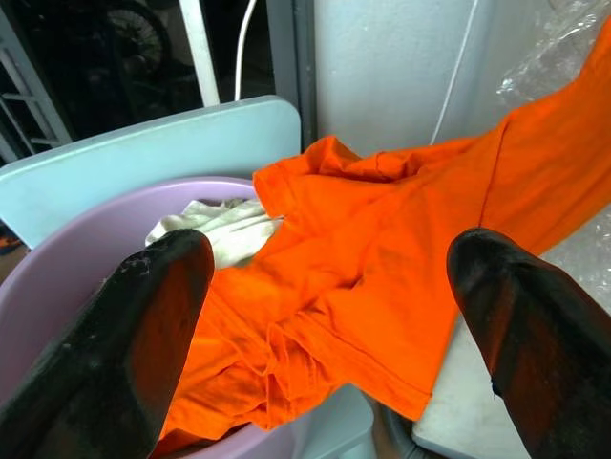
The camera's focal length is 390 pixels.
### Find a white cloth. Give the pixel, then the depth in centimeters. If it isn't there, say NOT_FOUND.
(224, 230), 36.6 cm

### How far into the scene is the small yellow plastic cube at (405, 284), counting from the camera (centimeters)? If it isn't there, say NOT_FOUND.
NOT_FOUND

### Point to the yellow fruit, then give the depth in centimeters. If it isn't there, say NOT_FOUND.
NOT_FOUND

